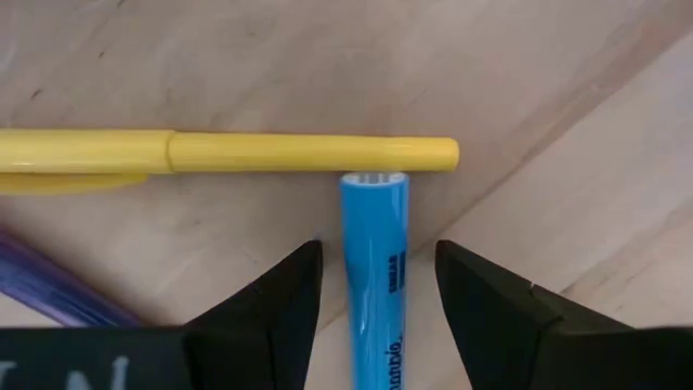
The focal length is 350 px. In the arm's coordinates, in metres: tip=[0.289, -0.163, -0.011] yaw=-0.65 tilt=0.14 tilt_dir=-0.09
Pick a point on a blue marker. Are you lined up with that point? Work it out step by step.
Blue marker: pixel (375, 270)
Spot straight below the gripper: (381, 259)
Error right in the image ~ -0.005 m
Error up in the image ~ 0.005 m (measured parallel to the ground, though from here the point appears below the landing spot)
Image right, in the arm's axes = (cos(yaw), sin(yaw)) = (cos(-0.65), sin(-0.65)) = (0.796, -0.605)
Image up, in the arm's axes = (-sin(yaw), cos(yaw)) = (0.605, 0.796)
Move = error right * image right + error up * image up = -0.005 * (0.796, -0.605) + 0.005 * (0.605, 0.796) = (-0.001, 0.007) m
New position = tip + move = (0.289, -0.163) + (-0.001, 0.007) = (0.288, -0.156) m
Distance to move = sqrt((-0.001)**2 + 0.007**2) = 0.007 m
Lined up (within 0.02 m)? 0.007 < 0.02, so yes
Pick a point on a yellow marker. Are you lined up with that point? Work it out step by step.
Yellow marker: pixel (226, 154)
Spot straight below the gripper: (381, 259)
Error right in the image ~ -0.042 m
Error up in the image ~ 0.034 m
Image right, in the arm's axes = (cos(yaw), sin(yaw)) = (cos(-0.65), sin(-0.65)) = (0.796, -0.605)
Image up, in the arm's axes = (-sin(yaw), cos(yaw)) = (0.605, 0.796)
Move = error right * image right + error up * image up = -0.042 * (0.796, -0.605) + 0.034 * (0.605, 0.796) = (-0.013, 0.052) m
New position = tip + move = (0.289, -0.163) + (-0.013, 0.052) = (0.276, -0.111) m
Distance to move = sqrt((-0.013)**2 + 0.052**2) = 0.054 m
Lined up (within 0.02 m)? 0.054 >= 0.02, so no
